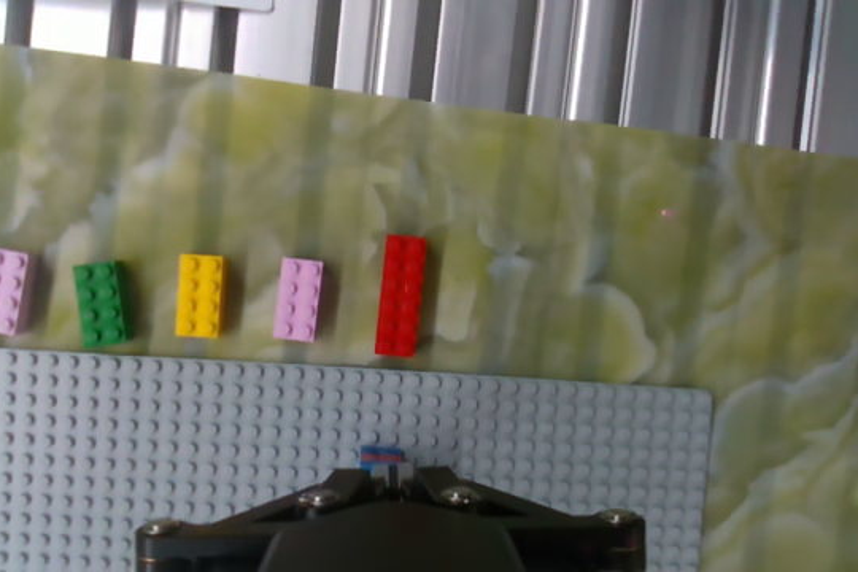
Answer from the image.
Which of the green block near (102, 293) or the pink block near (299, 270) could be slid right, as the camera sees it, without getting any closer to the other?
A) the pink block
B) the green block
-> A
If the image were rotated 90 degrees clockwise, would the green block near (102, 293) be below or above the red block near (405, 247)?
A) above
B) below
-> A
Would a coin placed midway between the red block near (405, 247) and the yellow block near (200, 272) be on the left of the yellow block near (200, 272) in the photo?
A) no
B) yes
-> A
